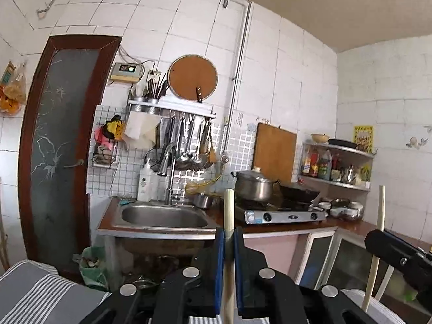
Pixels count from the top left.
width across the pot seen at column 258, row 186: 9.3 inches
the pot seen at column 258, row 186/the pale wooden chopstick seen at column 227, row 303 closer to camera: the pale wooden chopstick
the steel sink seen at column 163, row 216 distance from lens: 41.3 inches
